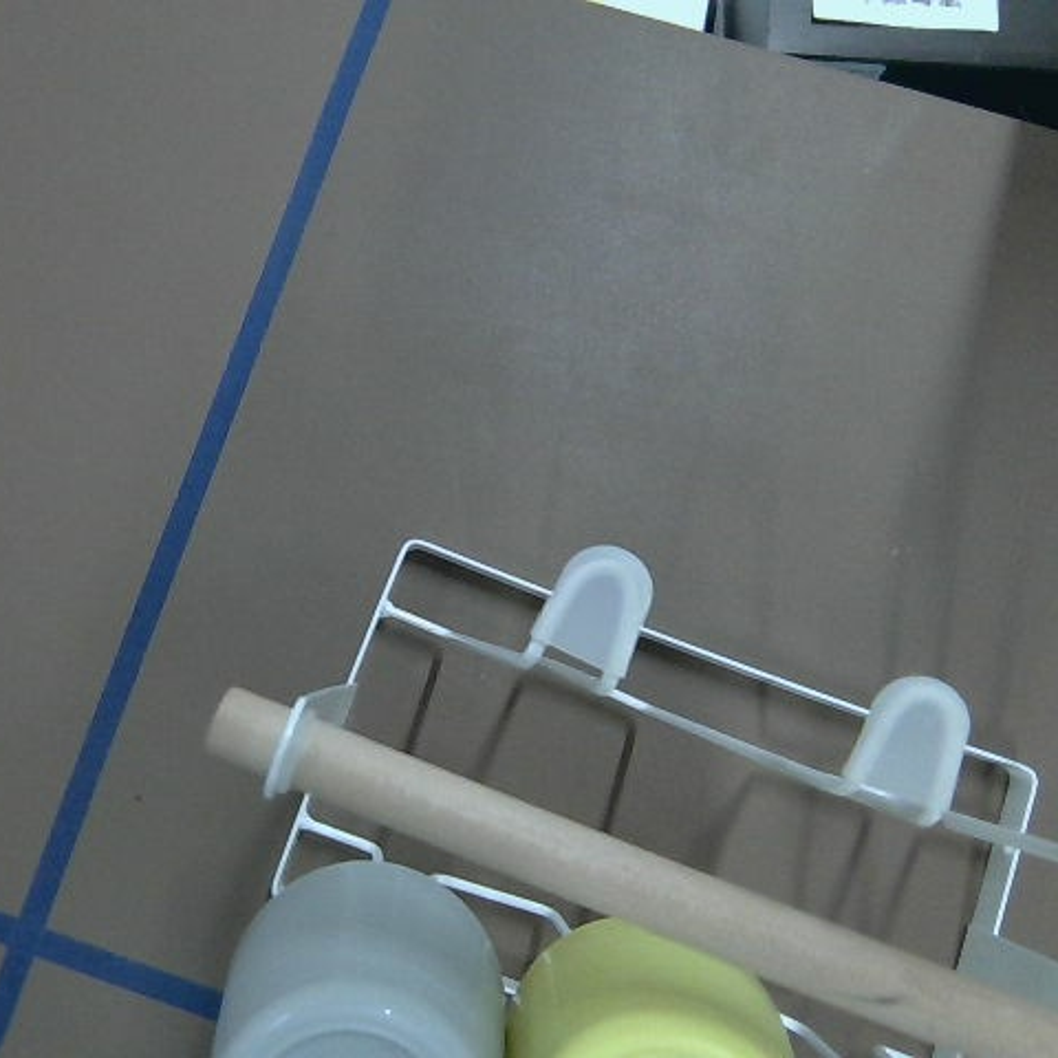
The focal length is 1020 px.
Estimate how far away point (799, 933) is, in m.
0.18
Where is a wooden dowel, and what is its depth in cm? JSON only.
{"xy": [860, 975], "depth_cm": 18.1}
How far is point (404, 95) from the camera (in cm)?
39.8
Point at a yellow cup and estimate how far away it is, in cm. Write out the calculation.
Pixel: (616, 990)
Edges: (521, 988), (763, 988)
Size in pixels = 763 - 521 = 242 px
Physical size ≈ 5.4 cm
Depth = focal length · physical size / size in pixels = 1020 · 5.4 / 242 = 22.8 cm
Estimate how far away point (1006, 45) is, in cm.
43.3
